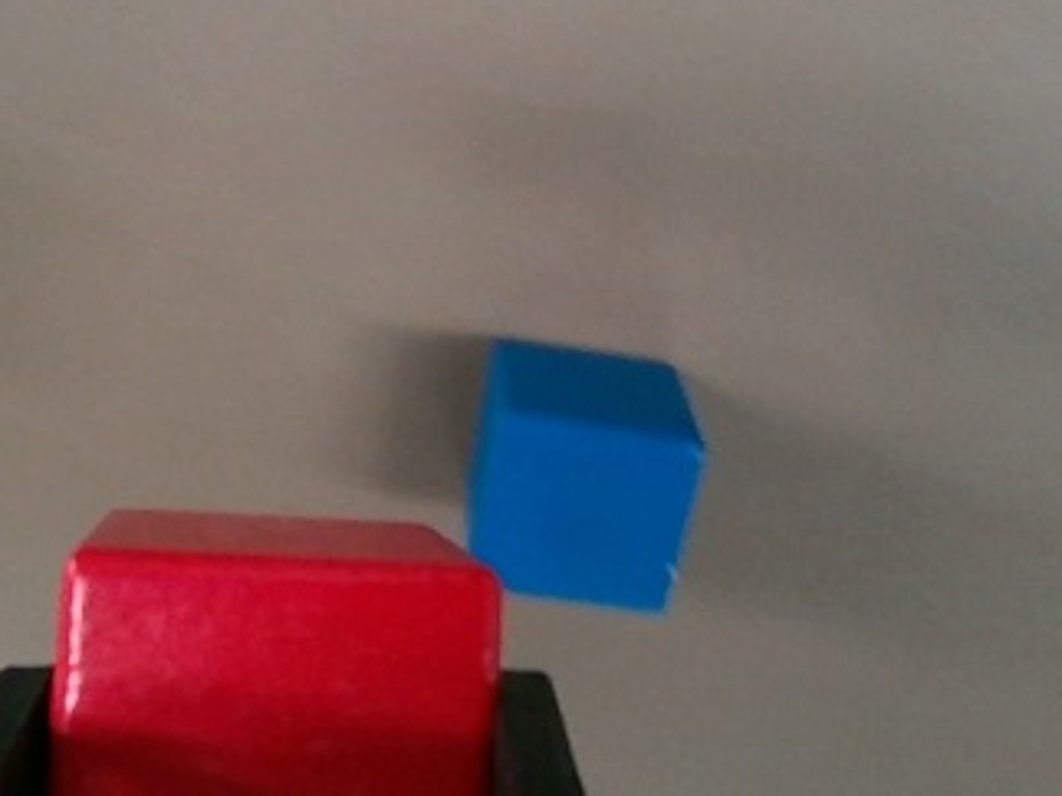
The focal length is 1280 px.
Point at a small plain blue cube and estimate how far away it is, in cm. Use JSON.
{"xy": [580, 468], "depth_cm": 30.1}
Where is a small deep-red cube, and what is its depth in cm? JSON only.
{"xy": [264, 748], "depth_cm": 14.7}
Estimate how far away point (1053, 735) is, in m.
0.37
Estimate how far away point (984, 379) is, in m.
0.33
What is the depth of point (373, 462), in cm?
35.6
